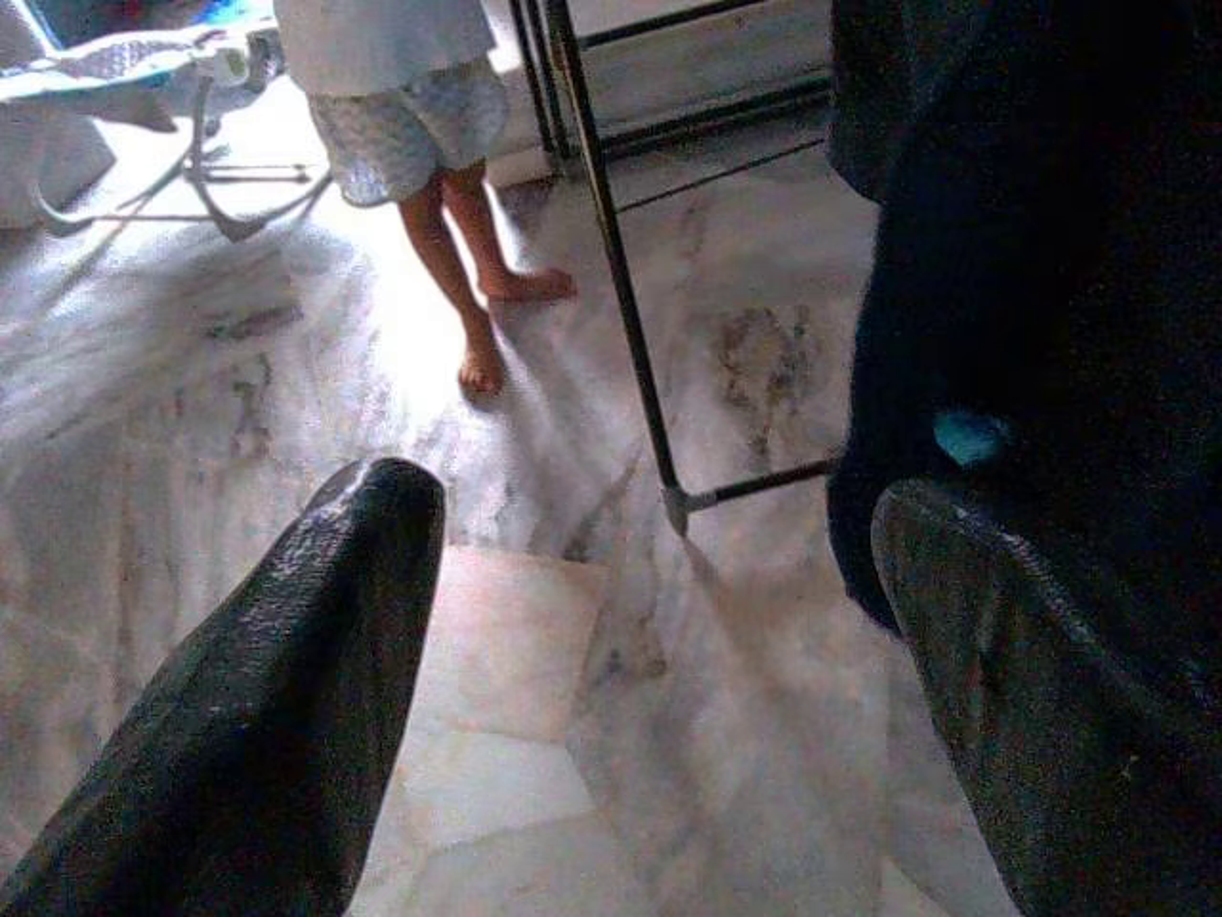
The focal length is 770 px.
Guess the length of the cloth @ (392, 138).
22 cm
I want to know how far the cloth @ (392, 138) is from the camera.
90 cm
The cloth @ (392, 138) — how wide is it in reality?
11 cm
